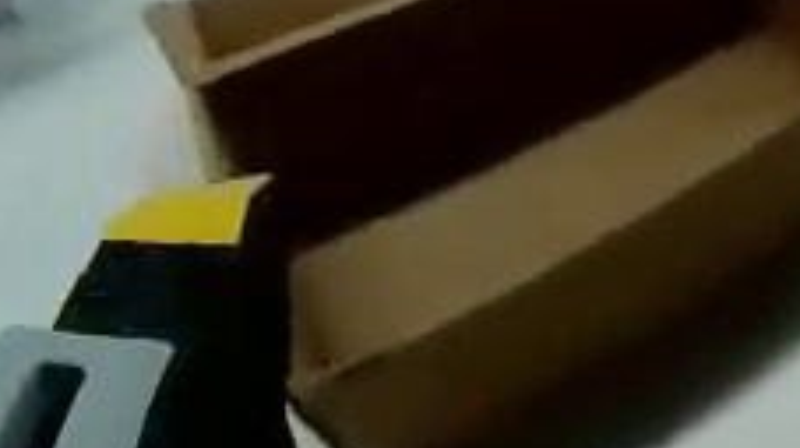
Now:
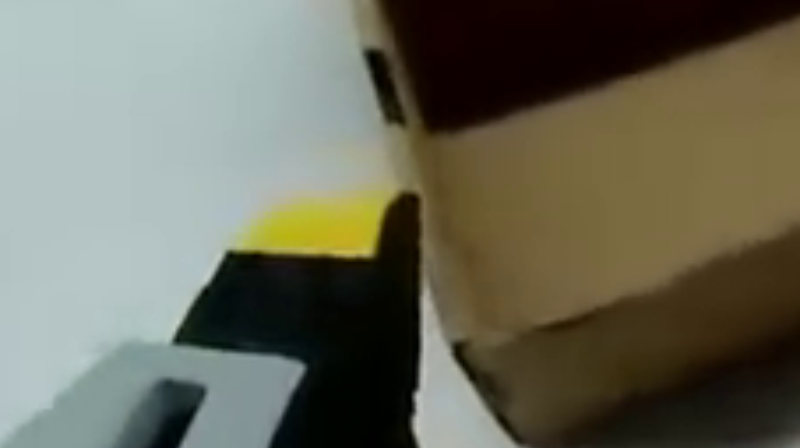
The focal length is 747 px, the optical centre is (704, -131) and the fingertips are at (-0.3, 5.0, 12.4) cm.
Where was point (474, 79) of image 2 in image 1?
[314, 206]
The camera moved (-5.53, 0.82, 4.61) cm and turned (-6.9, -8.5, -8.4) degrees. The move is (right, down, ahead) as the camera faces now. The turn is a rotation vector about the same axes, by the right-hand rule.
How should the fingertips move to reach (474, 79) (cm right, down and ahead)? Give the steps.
Same point in image 1: (314, 206)
Lens distortion: too large to triangulate
Depth ≈ 26.8 cm
Right of the camera ≈ -8.8 cm
Down from the camera ≈ 8.0 cm
Offset = (right, down, depth) - fingertips = (-8.8, 8.0, 26.8) - (-0.3, 5.0, 12.4) = (-8.5, 3.0, 14.4) cm
Is that point where the fingertips would close? no
